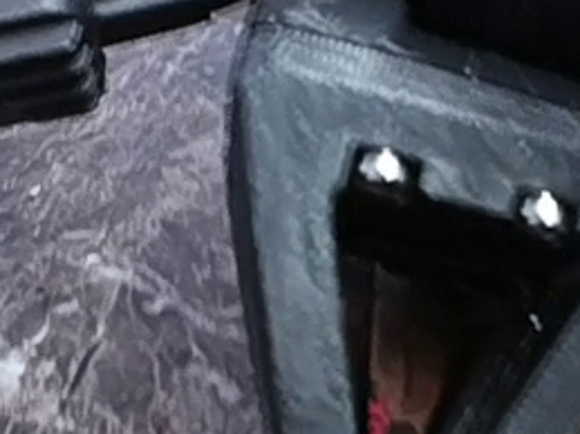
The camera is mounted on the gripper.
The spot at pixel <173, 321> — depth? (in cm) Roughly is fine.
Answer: 18
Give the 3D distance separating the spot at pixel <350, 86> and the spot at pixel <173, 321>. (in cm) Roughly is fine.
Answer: 10
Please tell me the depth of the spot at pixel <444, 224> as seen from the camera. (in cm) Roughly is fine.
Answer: 9
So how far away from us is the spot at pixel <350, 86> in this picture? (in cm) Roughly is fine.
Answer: 9
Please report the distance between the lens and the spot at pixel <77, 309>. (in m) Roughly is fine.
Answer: 0.18
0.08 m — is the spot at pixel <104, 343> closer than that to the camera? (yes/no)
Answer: no
